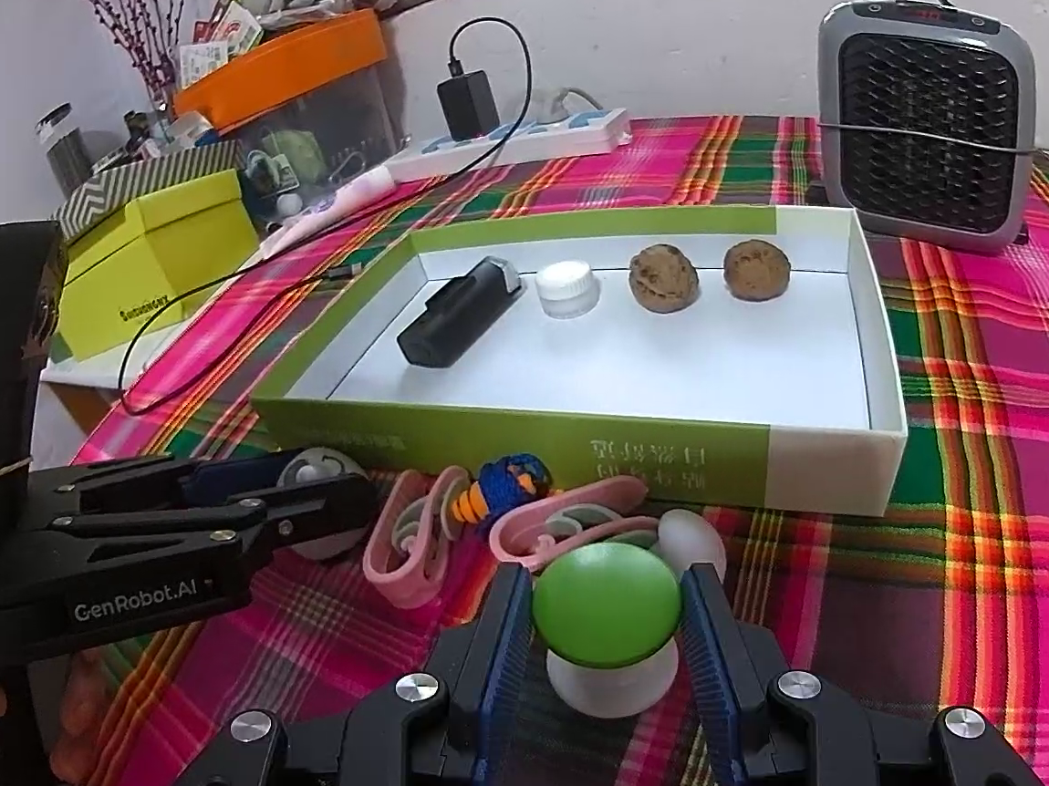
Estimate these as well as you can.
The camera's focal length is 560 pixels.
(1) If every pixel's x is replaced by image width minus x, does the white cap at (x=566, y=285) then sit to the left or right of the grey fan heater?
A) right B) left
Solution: A
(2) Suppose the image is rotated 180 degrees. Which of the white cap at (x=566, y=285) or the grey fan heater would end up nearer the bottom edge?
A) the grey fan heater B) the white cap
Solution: A
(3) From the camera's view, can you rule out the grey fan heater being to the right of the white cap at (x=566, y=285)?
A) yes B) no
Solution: B
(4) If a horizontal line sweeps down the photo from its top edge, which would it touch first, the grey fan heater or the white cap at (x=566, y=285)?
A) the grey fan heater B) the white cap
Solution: A
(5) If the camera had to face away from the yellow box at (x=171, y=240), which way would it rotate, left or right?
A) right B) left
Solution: A
